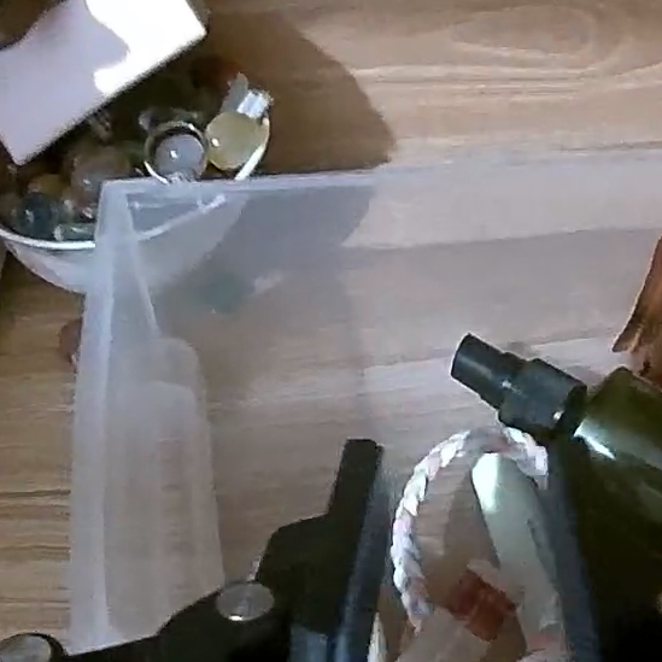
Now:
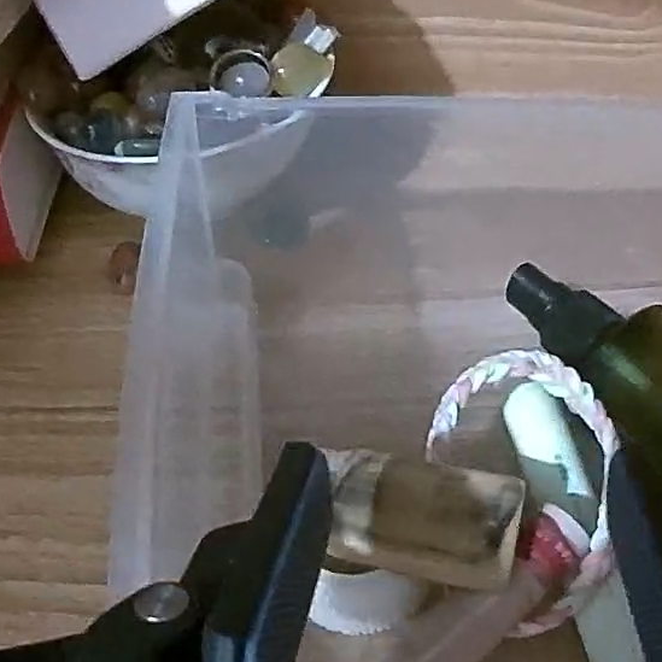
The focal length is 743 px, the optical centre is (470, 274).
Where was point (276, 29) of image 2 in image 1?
[210, 95]
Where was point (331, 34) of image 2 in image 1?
[264, 99]
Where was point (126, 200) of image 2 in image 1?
[68, 281]
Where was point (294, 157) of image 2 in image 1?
[230, 232]
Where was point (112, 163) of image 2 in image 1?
[52, 248]
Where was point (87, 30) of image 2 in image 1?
[19, 113]
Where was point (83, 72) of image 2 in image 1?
[18, 156]
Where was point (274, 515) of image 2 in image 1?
on the gripper
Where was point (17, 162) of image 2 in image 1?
out of view
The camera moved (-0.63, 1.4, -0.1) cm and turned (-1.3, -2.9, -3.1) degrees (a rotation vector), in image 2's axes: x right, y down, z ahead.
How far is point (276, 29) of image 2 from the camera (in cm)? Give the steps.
Same point in image 1: (210, 95)
Lens distortion: too large to triangulate
Depth by eye ≈ 24.2 cm
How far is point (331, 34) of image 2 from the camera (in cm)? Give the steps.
Same point in image 1: (264, 99)
Lens distortion: too large to triangulate
Depth by eye ≈ 24.2 cm
